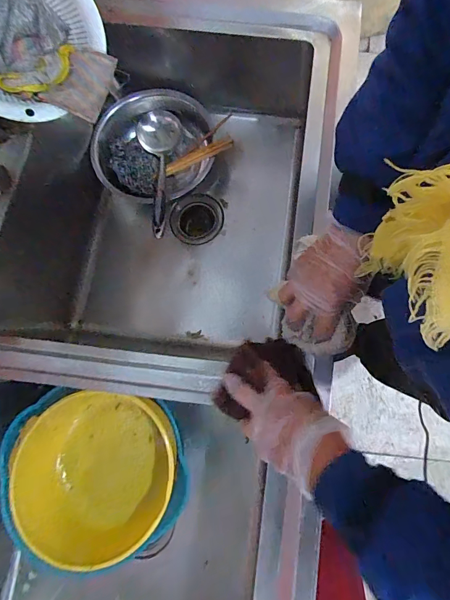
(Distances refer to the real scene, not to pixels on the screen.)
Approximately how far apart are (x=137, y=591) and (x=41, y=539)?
0.256 meters

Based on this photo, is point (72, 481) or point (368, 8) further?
point (368, 8)

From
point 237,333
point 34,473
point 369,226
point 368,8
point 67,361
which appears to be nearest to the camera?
point 369,226

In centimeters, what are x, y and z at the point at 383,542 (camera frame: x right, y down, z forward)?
(13.1, 18.8, 30.3)

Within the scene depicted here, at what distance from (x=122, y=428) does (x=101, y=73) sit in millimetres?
529

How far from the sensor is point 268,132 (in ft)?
2.314

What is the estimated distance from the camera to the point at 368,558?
30.1 centimetres

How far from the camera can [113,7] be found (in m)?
0.523

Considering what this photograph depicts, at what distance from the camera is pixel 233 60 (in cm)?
56.9

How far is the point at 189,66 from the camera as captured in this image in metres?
0.599

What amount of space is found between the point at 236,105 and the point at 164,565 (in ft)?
2.780

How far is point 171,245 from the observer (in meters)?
0.728

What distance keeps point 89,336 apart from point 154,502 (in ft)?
0.968

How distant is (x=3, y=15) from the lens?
0.471 m

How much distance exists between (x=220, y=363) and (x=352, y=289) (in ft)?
0.652

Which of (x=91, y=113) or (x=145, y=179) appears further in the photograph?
(x=145, y=179)

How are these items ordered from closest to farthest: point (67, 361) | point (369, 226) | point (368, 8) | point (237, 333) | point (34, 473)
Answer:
point (369, 226)
point (67, 361)
point (34, 473)
point (237, 333)
point (368, 8)

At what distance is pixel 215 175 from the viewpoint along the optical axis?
0.728 meters

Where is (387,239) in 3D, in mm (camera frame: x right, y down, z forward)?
(146, -55, 290)

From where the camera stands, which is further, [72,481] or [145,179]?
[145,179]

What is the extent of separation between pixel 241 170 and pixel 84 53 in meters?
0.341

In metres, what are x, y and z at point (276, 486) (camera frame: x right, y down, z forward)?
(0.068, 0.209, 0.453)

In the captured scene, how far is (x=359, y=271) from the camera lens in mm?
357
